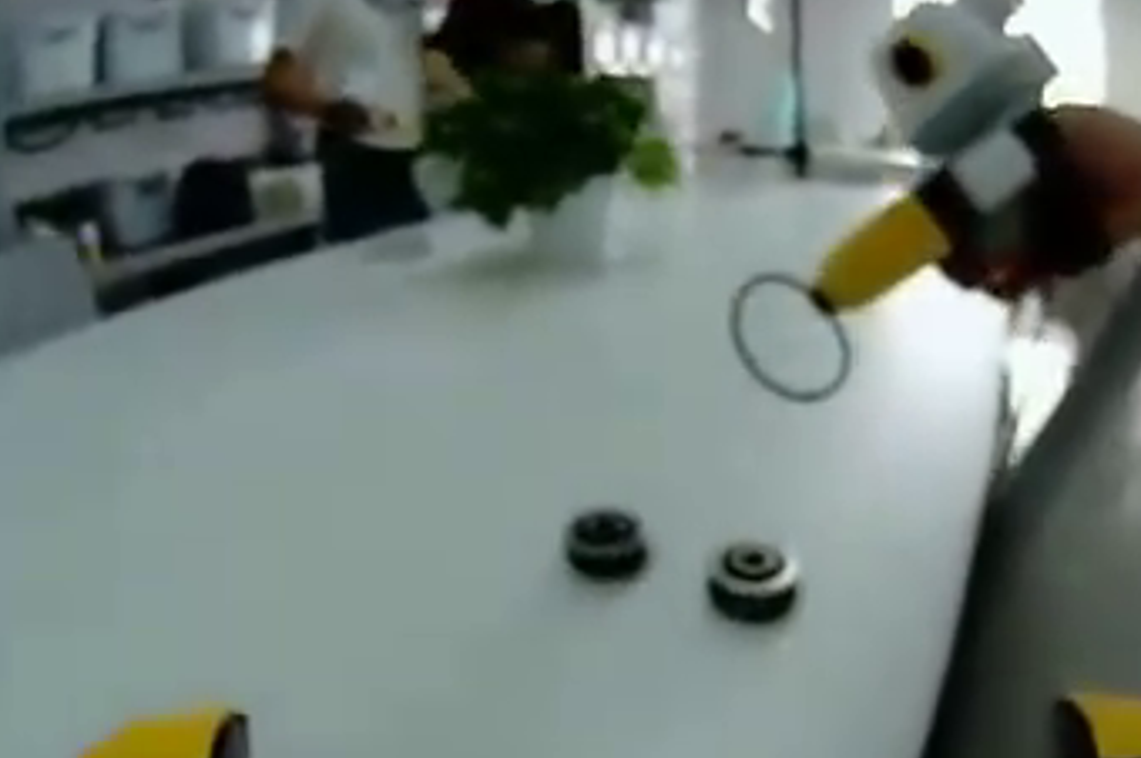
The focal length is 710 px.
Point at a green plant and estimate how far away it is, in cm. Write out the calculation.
Location: (528, 139)
Edge pixels: (454, 160), (650, 114)
Size in pixels = sqrt((650 - 454)**2 + (160 - 114)**2) = 201 px
Physical size ~ 28.0 cm
Distance from the camera = focal length * physical size / size in pixels = 710 * 28.0 / 201 = 98.9 cm
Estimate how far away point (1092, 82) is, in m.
3.994
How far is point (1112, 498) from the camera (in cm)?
28.2
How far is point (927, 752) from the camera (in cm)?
24.3
